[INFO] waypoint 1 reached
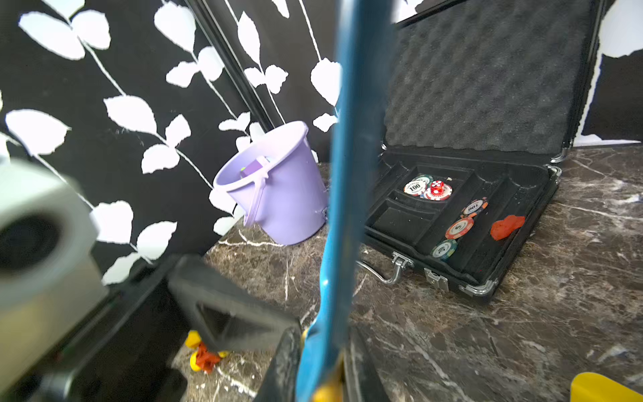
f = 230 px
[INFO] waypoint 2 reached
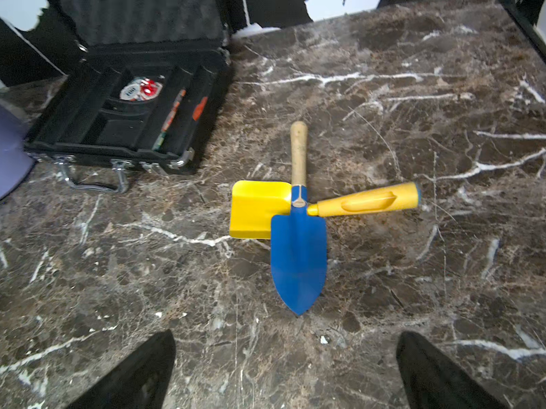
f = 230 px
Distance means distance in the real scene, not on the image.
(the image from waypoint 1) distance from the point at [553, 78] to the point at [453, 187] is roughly 16.7 centimeters
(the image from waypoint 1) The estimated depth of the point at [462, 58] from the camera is 32.7 centimeters.
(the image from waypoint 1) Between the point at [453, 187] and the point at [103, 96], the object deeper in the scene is the point at [103, 96].
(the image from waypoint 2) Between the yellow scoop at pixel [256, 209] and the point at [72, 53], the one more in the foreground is the yellow scoop at pixel [256, 209].
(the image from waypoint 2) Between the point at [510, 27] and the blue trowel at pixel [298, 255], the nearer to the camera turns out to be the blue trowel at pixel [298, 255].
